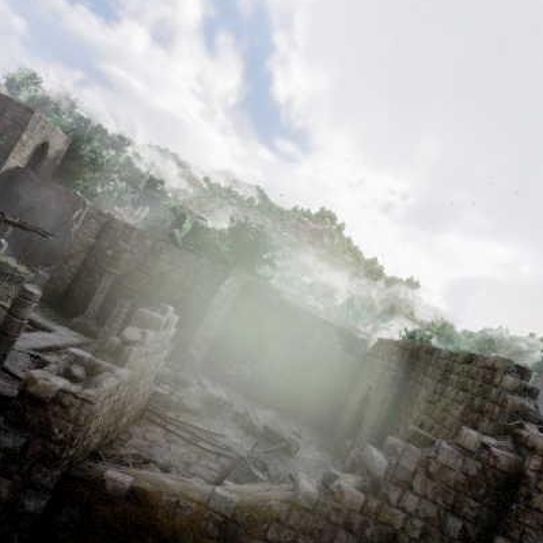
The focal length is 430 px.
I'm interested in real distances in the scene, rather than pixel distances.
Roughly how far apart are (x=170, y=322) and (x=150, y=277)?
1654cm

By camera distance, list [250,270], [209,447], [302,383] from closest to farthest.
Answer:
[209,447], [302,383], [250,270]

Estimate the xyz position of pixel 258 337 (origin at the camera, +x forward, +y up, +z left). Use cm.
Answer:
(3810, -581, 94)

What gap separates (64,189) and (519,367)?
35.4 meters

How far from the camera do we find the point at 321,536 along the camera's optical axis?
342 inches

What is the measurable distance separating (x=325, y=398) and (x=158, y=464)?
1791cm

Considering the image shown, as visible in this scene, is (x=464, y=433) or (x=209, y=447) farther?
(x=209, y=447)

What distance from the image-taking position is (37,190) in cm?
3667

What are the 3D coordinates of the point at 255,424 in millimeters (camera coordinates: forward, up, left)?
(20720, -7273, 642)

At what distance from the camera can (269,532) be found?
8716 mm

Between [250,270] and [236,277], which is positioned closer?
[236,277]

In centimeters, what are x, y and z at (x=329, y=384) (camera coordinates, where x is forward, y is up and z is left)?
(2817, -750, -388)

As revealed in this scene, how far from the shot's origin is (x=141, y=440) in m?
14.3

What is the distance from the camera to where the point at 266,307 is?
28.8 m

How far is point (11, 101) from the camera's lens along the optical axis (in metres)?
36.3

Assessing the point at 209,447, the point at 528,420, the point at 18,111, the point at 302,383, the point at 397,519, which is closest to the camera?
the point at 397,519

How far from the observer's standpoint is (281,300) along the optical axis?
28.8m

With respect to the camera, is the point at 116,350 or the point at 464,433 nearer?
the point at 464,433

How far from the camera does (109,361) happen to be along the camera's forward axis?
1088 cm

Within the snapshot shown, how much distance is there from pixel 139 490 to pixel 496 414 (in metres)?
8.60

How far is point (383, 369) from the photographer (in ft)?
71.7

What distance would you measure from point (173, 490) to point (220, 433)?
916 cm

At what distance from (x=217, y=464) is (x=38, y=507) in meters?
7.29
